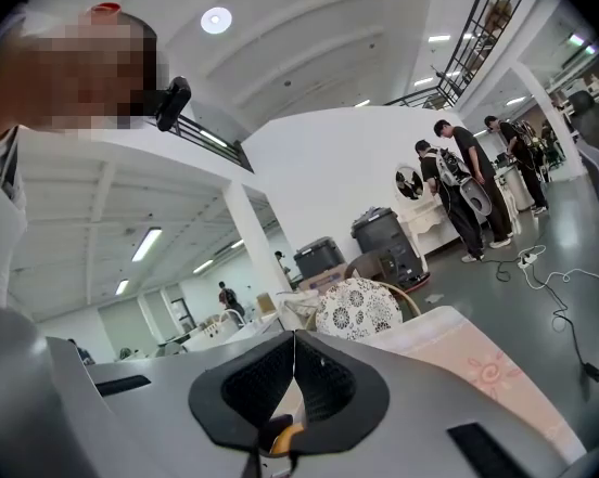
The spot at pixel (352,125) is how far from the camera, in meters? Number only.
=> 2.509
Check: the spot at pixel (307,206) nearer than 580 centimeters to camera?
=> Yes
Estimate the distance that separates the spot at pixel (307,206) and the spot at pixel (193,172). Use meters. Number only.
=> 1.774
